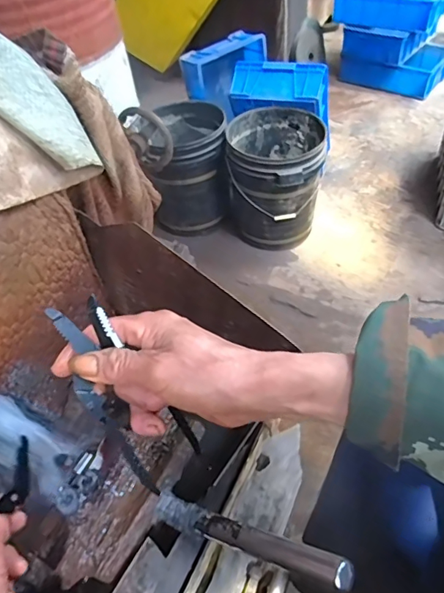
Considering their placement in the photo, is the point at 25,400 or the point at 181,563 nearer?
the point at 181,563

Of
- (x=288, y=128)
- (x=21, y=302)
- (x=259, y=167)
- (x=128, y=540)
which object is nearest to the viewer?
(x=128, y=540)

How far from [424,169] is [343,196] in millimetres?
454

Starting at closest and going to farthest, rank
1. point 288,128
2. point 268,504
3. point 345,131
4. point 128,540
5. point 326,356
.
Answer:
1. point 326,356
2. point 128,540
3. point 268,504
4. point 288,128
5. point 345,131

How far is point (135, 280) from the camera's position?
22.89 inches

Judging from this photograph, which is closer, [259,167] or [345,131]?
[259,167]

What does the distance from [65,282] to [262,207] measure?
123.1 centimetres

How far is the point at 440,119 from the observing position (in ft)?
8.39

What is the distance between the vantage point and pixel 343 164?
226.8 centimetres

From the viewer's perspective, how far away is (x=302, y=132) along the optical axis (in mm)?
1819

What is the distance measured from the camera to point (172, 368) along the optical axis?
0.985ft

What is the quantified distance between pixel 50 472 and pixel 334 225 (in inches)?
65.51

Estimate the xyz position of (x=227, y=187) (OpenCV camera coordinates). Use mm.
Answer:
(20, -421, 1801)

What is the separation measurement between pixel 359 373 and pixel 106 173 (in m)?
0.48

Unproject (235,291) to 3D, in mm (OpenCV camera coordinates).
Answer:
(48, -19, 1710)

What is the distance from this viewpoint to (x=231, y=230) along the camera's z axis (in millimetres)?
1923

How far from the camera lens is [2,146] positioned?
0.47 meters

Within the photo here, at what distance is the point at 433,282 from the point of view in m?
1.70

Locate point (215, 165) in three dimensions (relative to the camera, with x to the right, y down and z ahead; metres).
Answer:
(-0.024, -0.493, 1.752)

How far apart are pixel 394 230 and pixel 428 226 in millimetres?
138

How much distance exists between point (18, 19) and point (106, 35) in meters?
0.32

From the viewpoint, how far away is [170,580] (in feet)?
1.34
